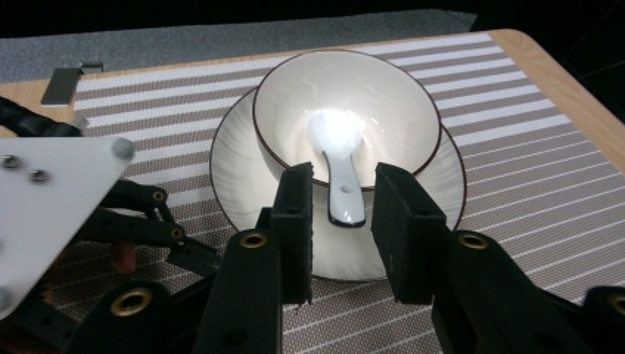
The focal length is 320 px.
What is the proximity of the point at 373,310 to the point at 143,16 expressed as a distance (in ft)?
3.949

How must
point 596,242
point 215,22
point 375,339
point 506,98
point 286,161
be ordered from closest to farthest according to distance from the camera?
1. point 375,339
2. point 286,161
3. point 596,242
4. point 506,98
5. point 215,22

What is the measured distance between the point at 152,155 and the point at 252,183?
86mm

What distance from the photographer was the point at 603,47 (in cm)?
99.3

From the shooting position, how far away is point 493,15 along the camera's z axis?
3.680 ft

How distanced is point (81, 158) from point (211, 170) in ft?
0.368

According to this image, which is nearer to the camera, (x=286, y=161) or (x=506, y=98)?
(x=286, y=161)

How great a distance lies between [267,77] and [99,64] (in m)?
0.238

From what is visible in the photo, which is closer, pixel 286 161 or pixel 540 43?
pixel 286 161

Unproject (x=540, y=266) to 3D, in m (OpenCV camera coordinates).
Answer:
(0.165, 0.065, 0.229)

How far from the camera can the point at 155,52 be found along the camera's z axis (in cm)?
120.4

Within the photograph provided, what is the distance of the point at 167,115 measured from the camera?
274 millimetres

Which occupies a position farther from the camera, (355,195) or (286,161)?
(286,161)

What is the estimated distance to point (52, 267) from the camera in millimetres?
197

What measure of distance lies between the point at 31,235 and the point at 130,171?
16.8cm

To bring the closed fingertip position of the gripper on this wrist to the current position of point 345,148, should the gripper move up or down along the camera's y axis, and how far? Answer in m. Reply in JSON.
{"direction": "up", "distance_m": 0.026}

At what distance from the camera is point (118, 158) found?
0.107 meters

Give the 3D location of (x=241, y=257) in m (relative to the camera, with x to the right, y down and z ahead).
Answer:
(-0.014, 0.016, 0.064)

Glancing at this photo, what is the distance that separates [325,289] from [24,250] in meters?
0.158

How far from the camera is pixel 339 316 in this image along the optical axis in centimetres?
19.8

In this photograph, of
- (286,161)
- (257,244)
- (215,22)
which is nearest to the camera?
(257,244)

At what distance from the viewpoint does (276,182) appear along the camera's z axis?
238mm

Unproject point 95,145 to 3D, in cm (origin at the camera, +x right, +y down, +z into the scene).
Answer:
(-7.0, -1.0, 10.3)

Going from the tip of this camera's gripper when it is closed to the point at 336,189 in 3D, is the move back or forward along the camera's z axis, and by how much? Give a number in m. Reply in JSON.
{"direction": "forward", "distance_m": 0.041}

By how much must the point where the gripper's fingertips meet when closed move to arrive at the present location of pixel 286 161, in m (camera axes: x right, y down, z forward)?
(-0.026, -0.017, 0.110)

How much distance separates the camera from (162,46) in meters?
1.228

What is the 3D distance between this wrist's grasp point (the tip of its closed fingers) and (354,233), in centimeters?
11.5
